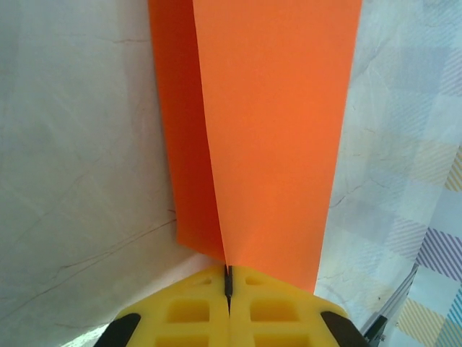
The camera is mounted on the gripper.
Shift needed to aim at the paper at (x=275, y=130), excluding any forward motion?
(A) right 0.7 inches, then up 1.5 inches
(B) right 0.7 inches, then down 1.5 inches

(A) right 0.7 inches, then up 1.5 inches

Forward distance along the gripper's pointing direction, fingertips to the paper at (x=275, y=130)?
(A) 2.9 inches
(B) 1.6 inches

(B) 1.6 inches

